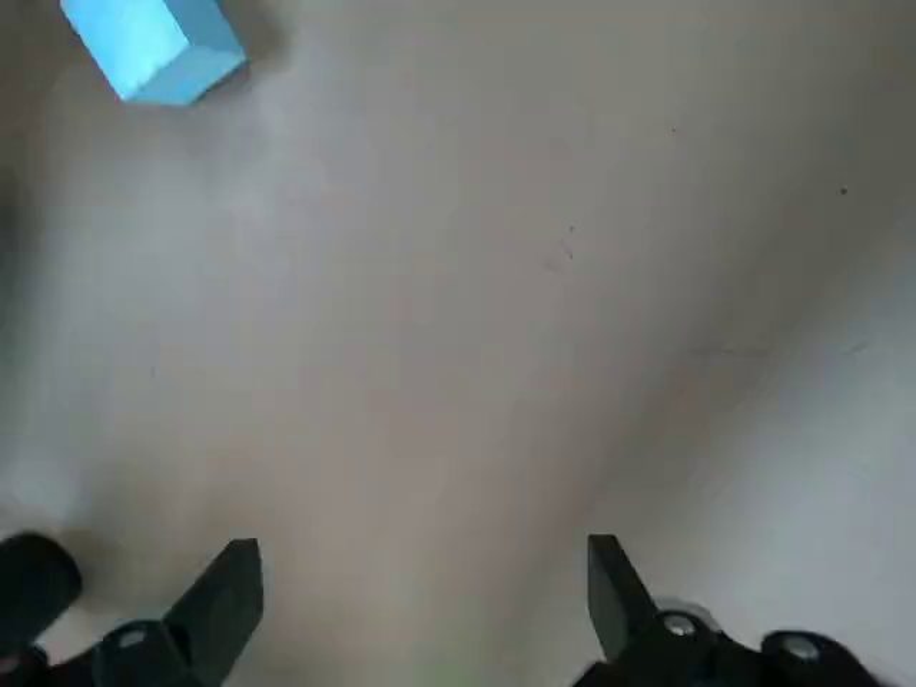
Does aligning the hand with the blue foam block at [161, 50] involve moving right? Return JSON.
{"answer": false}
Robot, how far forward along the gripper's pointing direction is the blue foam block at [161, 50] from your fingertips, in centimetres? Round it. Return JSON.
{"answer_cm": 18}
